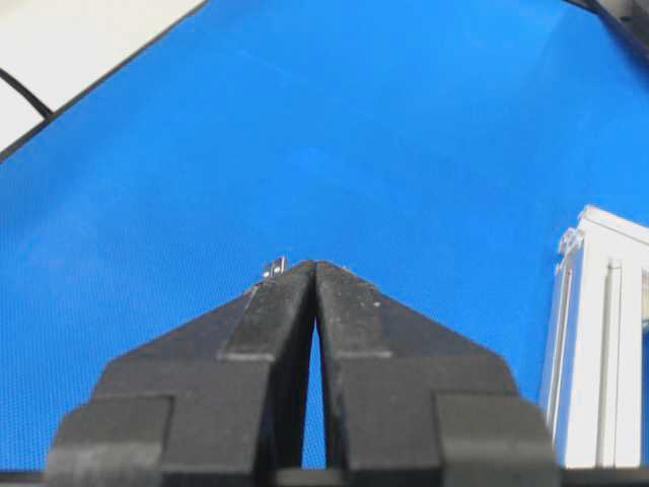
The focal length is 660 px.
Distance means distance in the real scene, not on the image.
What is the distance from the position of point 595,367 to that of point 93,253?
0.687 feet

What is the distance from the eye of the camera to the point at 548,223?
351 millimetres

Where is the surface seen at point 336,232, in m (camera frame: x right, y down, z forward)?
(0.008, -0.010, 0.313)

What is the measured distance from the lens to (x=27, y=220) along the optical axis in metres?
0.278

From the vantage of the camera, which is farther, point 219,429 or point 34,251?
point 34,251

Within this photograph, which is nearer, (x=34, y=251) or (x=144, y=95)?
(x=34, y=251)

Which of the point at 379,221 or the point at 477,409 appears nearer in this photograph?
the point at 477,409

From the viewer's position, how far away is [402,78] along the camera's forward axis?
0.412 m

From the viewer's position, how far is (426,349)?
0.098 meters

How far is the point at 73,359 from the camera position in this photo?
0.796ft

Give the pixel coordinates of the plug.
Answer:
(273, 269)

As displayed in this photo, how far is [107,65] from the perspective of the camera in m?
0.365

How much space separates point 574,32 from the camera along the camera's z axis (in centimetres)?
50.8

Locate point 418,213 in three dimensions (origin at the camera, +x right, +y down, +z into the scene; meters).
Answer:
(0.050, -0.020, 0.334)

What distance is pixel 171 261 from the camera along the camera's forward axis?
0.281 metres

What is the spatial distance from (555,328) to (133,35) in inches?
11.24

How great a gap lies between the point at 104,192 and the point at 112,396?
22.9cm

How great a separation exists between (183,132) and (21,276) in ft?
0.374
